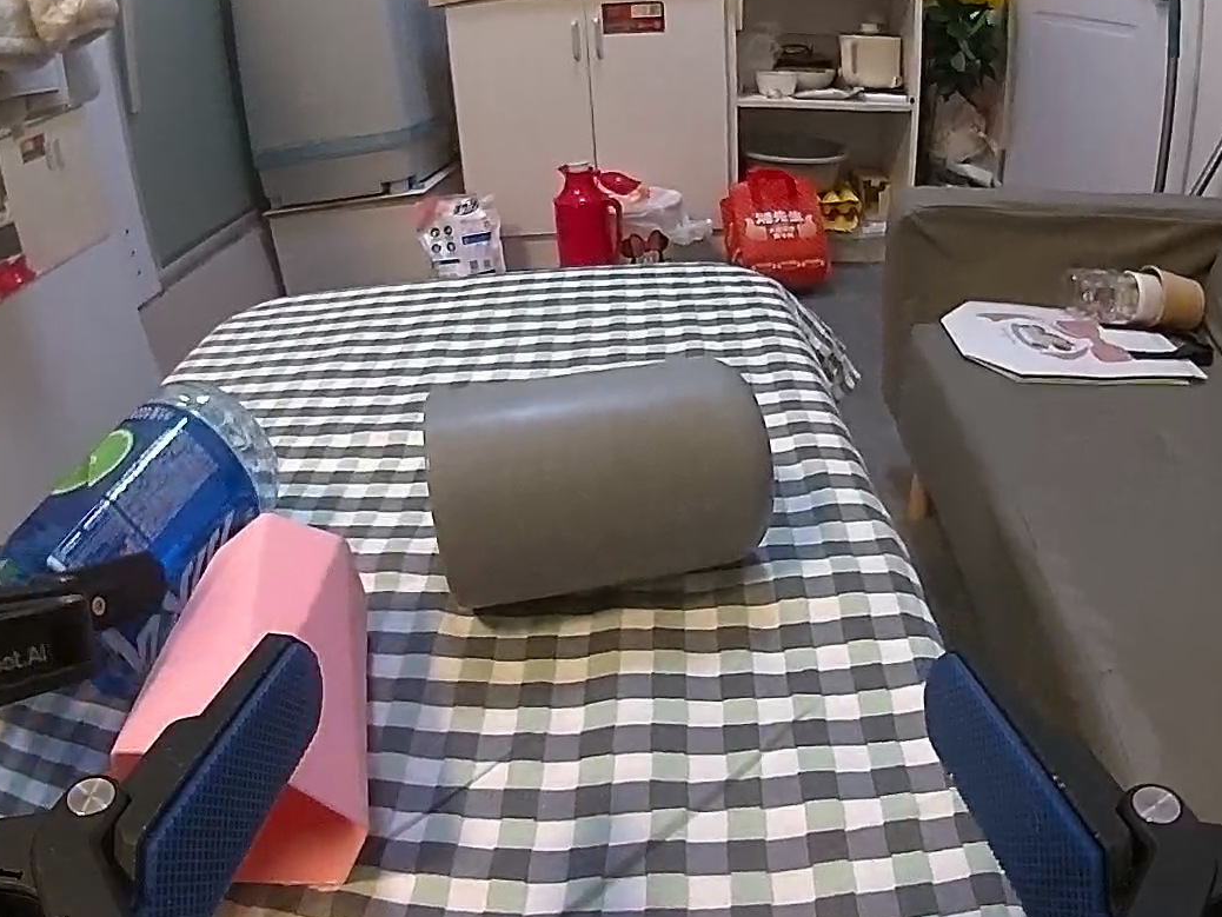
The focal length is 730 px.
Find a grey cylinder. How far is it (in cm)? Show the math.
Position in the image: (591, 479)
Edge pixels: (432, 502), (769, 457)
Size in the image = sqrt((769 - 432)**2 + (502 - 457)**2) = 340 px
Real size ~ 9.7 cm
Distance = focal length * real size / size in the image = 730 * 9.7 / 340 = 20.8 cm
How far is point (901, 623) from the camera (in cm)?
21.2
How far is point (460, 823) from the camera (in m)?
0.17
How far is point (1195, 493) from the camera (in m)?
0.54
